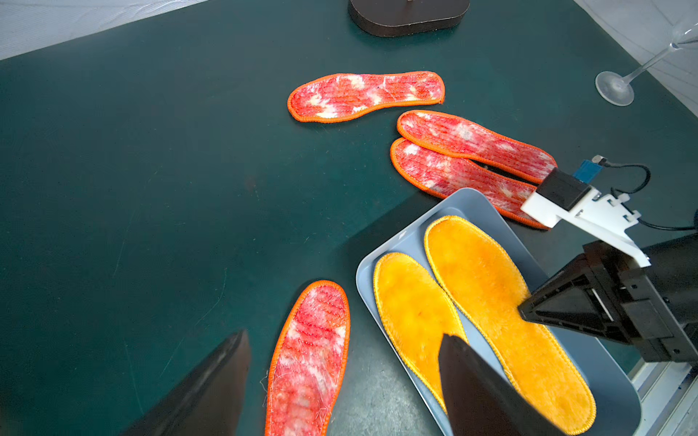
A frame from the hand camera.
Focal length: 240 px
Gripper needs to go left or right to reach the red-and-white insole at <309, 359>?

Hmm, left.

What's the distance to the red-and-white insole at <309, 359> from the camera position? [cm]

24.8 cm, roughly.

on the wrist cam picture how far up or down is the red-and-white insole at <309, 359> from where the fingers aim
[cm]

Jog 14.9 cm down.

